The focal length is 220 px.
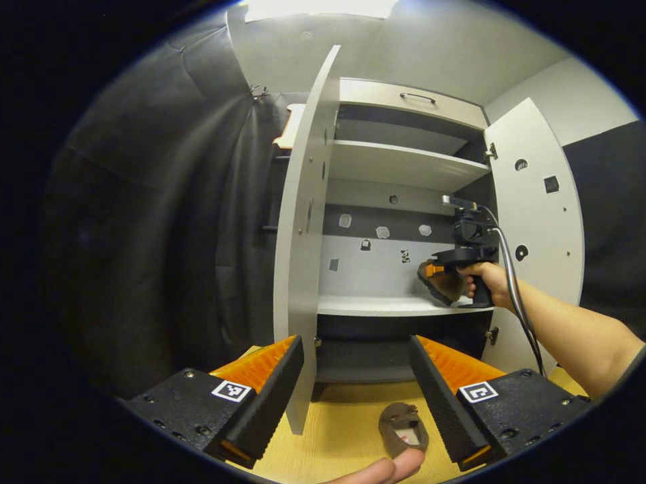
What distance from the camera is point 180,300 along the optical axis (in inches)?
19.75

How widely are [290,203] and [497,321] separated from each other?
20.92 inches

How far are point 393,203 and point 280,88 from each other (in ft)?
3.18

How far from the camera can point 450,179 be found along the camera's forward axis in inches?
22.26

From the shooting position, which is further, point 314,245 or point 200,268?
point 200,268

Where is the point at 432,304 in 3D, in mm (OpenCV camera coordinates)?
(266, 180, 462)

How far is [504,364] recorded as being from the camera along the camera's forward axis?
272 mm

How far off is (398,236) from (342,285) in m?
0.26

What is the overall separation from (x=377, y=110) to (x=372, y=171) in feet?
0.72

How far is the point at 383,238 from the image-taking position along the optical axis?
0.69 metres

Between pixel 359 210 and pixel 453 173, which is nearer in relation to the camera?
pixel 453 173

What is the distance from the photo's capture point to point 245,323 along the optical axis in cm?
73.8

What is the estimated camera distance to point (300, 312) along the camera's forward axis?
0.773 ft

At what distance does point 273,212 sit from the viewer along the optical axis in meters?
0.79

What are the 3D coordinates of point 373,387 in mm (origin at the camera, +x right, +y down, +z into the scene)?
(119, 456, 451)

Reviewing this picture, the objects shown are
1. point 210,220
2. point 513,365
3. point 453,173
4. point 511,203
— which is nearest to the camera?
point 513,365

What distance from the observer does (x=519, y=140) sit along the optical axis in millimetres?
286

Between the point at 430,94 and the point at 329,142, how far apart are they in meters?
0.44

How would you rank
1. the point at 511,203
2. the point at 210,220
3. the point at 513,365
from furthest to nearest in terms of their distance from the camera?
the point at 210,220
the point at 511,203
the point at 513,365

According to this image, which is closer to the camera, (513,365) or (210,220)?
(513,365)

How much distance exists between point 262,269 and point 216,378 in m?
0.73

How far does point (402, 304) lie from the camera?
0.50 meters

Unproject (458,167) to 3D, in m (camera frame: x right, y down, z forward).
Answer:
(0.365, -0.241, 0.473)
